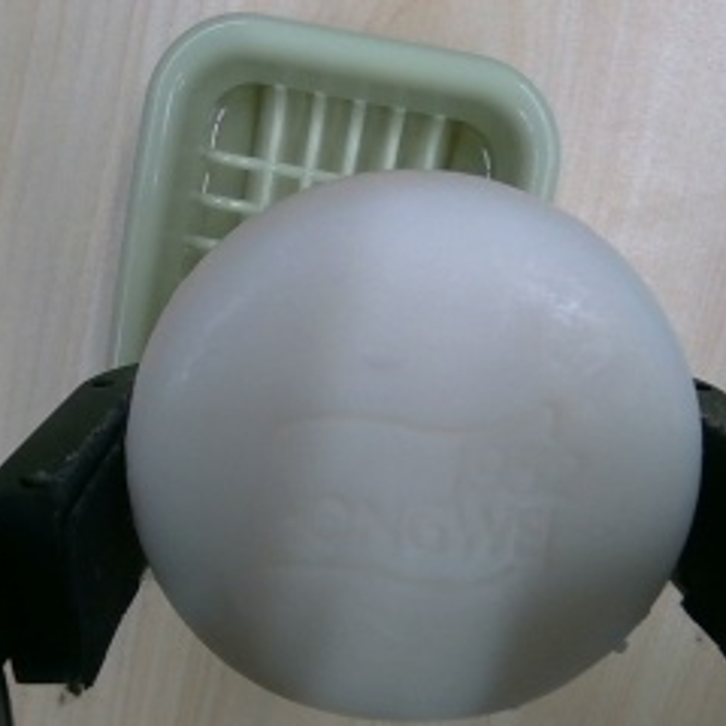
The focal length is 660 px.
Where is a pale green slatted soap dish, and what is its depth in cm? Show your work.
Pixel: (291, 104)
Edge pixels: (127, 209), (496, 63)
Span in the image = sqrt((496 - 127)**2 + (209 - 63)**2) = 397 px
True span ~ 8.0 cm
Distance from the camera = focal length * true span / span in the image = 660 * 8.0 / 397 = 13.3 cm
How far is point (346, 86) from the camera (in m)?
0.14
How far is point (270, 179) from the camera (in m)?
0.15
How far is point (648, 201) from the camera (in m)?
0.16
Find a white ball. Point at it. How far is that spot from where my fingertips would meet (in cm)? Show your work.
Where the fingertips would meet: pixel (389, 407), depth ~ 11.4 cm
White ball: pixel (415, 443), depth ~ 6.7 cm
Ahead = object depth - fingertip depth = 6.7 - 11.4 = -4.7 cm
Right of the fingertips ~ -0.1 cm
Down from the fingertips ~ 0.1 cm
Total distance = sqrt(ahead**2 + right**2 + down**2) = sqrt((-4.7)**2 + (-0.1)**2 + 0.1**2) = 4.7 cm
